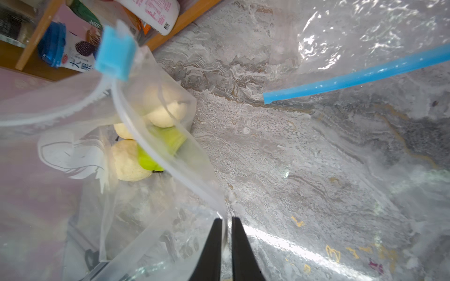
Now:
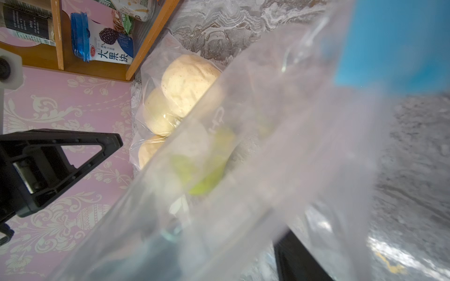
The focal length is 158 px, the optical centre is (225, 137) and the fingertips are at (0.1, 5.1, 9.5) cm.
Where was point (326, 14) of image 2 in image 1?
[266, 79]
